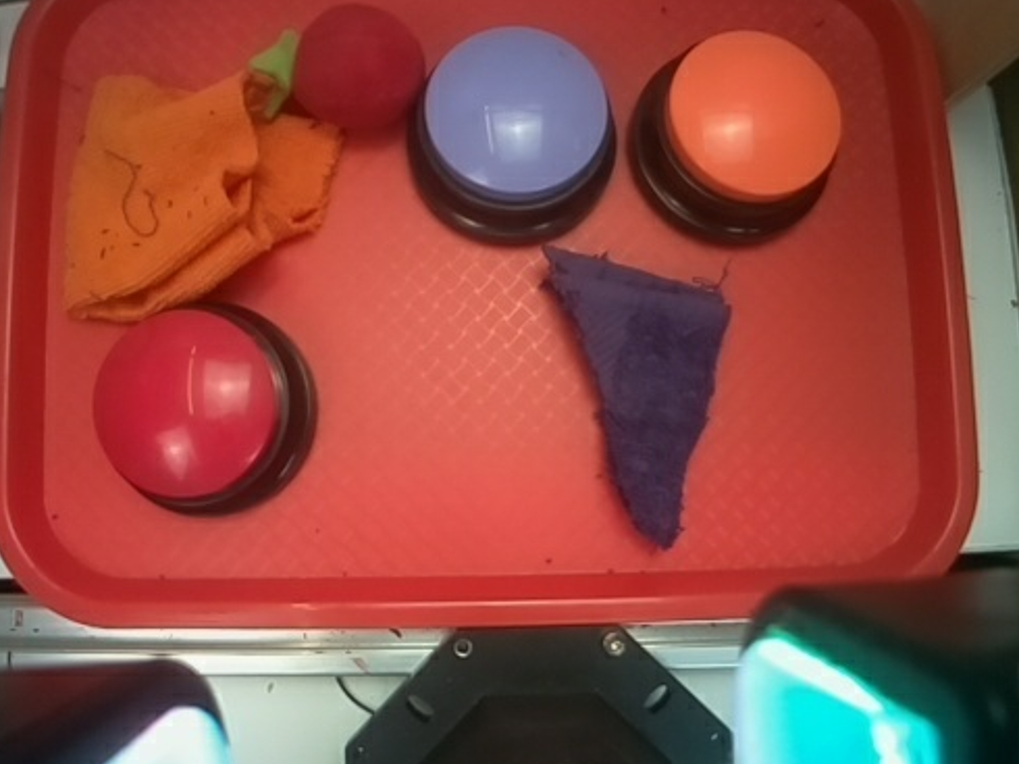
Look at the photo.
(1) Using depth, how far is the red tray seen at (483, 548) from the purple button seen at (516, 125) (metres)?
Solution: 0.18 m
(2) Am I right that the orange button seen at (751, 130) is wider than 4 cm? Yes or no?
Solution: Yes
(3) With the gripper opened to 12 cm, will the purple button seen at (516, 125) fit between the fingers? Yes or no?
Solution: Yes
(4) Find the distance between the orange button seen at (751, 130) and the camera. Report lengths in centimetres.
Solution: 28 cm
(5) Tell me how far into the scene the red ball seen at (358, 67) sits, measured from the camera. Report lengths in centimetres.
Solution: 29 cm
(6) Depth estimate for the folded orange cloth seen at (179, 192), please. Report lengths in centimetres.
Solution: 29 cm
